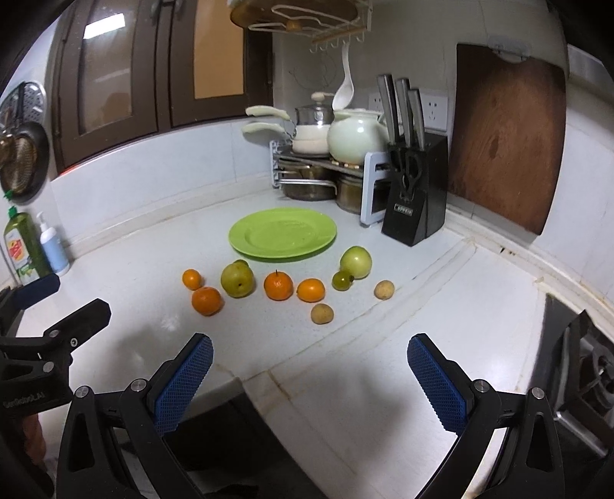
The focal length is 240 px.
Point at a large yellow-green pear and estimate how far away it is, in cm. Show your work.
Position in the image: (237, 279)
Opposite edges: (229, 264), (246, 296)
Apparent size = sqrt((246 - 229)^2 + (296 - 264)^2) = 36 px
Real size ≈ 5.1 cm
Distance from the camera = focal length * real size / apparent size = 240 * 5.1 / 36 = 34.0 cm
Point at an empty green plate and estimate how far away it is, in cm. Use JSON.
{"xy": [283, 233], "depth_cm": 49.1}
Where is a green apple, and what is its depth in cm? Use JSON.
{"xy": [356, 262], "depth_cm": 34.6}
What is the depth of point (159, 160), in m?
0.518
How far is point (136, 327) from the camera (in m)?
0.271
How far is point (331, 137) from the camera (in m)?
0.481
